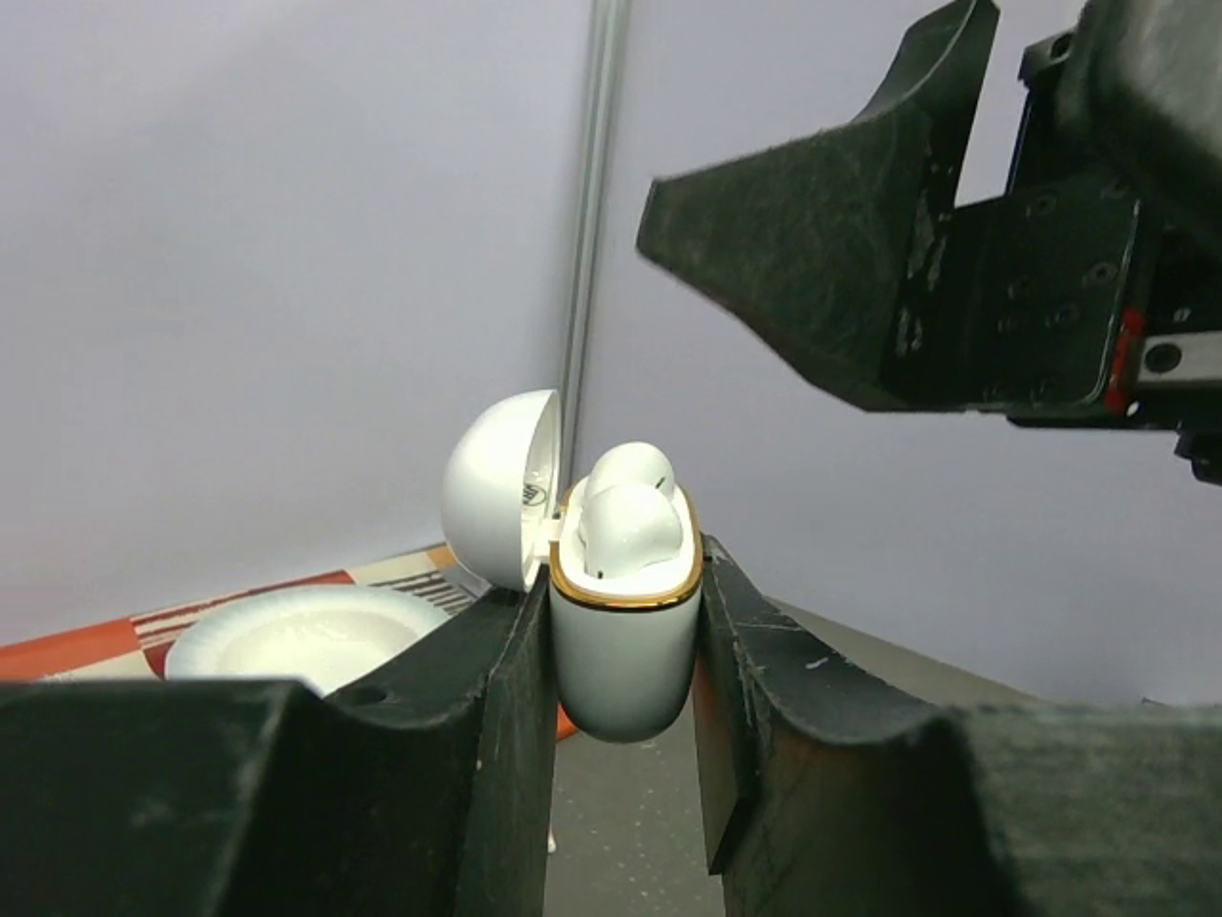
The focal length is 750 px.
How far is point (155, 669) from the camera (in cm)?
56.8
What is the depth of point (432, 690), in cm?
7.6
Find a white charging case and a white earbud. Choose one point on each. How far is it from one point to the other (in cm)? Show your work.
White charging case: at (625, 629), depth ≈ 10.2 cm
White earbud: at (631, 524), depth ≈ 10.7 cm
Difference across the image ≈ 1.4 cm
Depth difference = 10.7 - 10.2 = 0.5 cm
Distance = √(difference across the image² + depth difference²) = √(1.4² + 0.5²) = 1.5 cm
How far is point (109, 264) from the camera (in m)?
0.57
